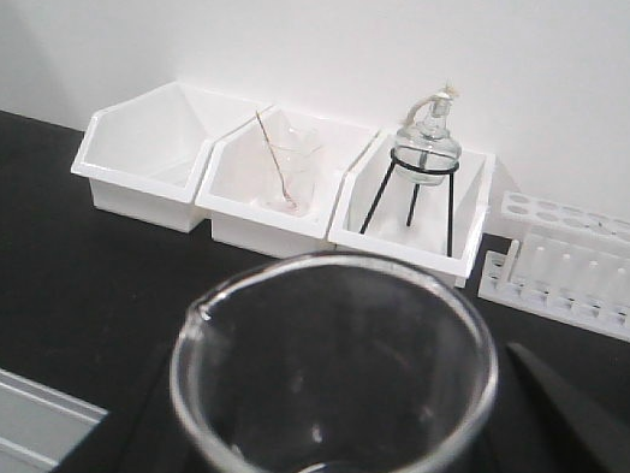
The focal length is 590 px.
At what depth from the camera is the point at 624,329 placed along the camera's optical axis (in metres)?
0.64

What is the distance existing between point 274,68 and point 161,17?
0.584 feet

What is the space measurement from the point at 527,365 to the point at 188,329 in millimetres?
59

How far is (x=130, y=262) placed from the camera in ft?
2.15

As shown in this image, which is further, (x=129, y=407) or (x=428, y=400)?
(x=428, y=400)

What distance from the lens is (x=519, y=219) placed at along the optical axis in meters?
0.66

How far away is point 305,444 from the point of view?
0.12 metres

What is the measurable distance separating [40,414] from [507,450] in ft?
1.50

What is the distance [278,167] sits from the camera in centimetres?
78.1

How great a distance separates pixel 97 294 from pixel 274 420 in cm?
52.8

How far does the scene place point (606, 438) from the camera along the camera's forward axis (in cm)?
7.7

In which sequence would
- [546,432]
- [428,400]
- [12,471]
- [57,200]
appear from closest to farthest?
[546,432] < [428,400] < [12,471] < [57,200]

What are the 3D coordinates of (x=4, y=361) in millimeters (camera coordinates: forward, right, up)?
(508, -257, -104)

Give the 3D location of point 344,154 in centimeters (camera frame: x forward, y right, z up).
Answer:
(82.5, 4.1, 11.4)

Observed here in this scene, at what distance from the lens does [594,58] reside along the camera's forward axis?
694mm

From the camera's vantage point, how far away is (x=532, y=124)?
0.75 metres

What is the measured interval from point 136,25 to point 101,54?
80mm

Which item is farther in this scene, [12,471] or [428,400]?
[12,471]

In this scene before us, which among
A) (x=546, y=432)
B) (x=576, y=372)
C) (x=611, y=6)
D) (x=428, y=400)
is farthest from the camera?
(x=611, y=6)

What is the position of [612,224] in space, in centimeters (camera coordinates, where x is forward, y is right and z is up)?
(66.8, 33.8, 1.4)

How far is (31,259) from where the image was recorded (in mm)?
640

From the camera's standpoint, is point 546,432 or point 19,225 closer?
point 546,432

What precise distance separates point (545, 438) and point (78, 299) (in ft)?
1.87
